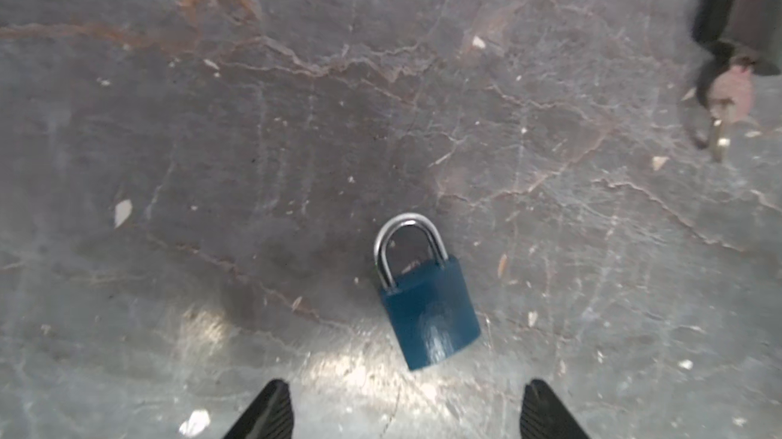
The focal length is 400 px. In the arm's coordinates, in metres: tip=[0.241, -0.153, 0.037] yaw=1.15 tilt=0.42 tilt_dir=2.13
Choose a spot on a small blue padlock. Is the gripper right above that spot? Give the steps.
Small blue padlock: pixel (433, 319)
Spot straight below the gripper: (374, 339)
Gap right in the image ~ 0.014 m
Gap up in the image ~ 0.010 m
Image right, in the arm's axes = (cos(yaw), sin(yaw)) = (cos(1.15), sin(1.15)) = (0.408, 0.913)
Image up, in the arm's axes = (-sin(yaw), cos(yaw)) = (-0.913, 0.408)
Move = gap right * image right + gap up * image up = 0.014 * (0.408, 0.913) + 0.010 * (-0.913, 0.408) = (-0.003, 0.017) m
Target = tip + move = (0.241, -0.153) + (-0.003, 0.017) = (0.238, -0.136) m
Distance to move = sqrt((-0.003)**2 + 0.017**2) = 0.017 m
Lined up (within 0.02 m)? 0.017 < 0.02, so yes
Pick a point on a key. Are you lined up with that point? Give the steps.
Key: pixel (733, 90)
Spot straight below the gripper: (374, 339)
Gap right in the image ~ 0.123 m
Gap up in the image ~ 0.073 m
Image right, in the arm's axes = (cos(yaw), sin(yaw)) = (cos(1.15), sin(1.15)) = (0.408, 0.913)
Image up, in the arm's axes = (-sin(yaw), cos(yaw)) = (-0.913, 0.408)
Move = gap right * image right + gap up * image up = 0.123 * (0.408, 0.913) + 0.073 * (-0.913, 0.408) = (-0.016, 0.142) m
Target = tip + move = (0.241, -0.153) + (-0.016, 0.142) = (0.225, -0.011) m
Distance to move = sqrt((-0.016)**2 + 0.142**2) = 0.143 m
Lined up (within 0.02 m)? 0.143 >= 0.02, so no
